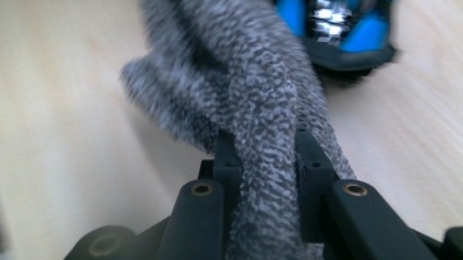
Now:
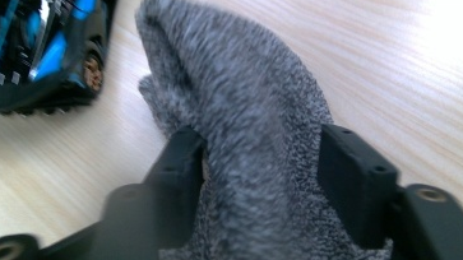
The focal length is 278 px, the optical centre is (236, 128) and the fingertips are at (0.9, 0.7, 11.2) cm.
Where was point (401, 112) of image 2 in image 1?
out of view
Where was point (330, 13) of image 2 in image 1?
out of view
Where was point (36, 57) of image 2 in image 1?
[354, 27]
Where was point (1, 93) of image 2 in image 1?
[323, 52]
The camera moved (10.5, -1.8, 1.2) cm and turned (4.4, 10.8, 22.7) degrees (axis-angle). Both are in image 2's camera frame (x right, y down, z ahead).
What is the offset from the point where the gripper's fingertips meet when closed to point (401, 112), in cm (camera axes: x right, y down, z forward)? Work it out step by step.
In image 1: out of view, so can't triangulate
Depth ≈ 15.2 cm
Right of the camera = (x - centre x) * depth / focal length = (401 - 236) * 15.2 / 278 = 9.0 cm
Down from the camera = (y - centre y) * depth / focal length = (112 - 128) * 15.2 / 278 = -0.9 cm
Offset = (right, down, depth) - fingertips = (9.0, -0.9, 15.2) - (0.9, 0.7, 11.2) = (8.1, -1.6, 4.0) cm
Between the fingers? no
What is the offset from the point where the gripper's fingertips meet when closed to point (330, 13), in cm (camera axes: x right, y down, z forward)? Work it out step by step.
In image 1: out of view, so can't triangulate
Depth ≈ 18.2 cm
Right of the camera = (x - centre x) * depth / focal length = (330 - 236) * 18.2 / 278 = 6.2 cm
Down from the camera = (y - centre y) * depth / focal length = (13 - 128) * 18.2 / 278 = -7.5 cm
Offset = (right, down, depth) - fingertips = (6.2, -7.5, 18.2) - (0.9, 0.7, 11.2) = (5.3, -8.2, 7.0) cm
Between the fingers? no
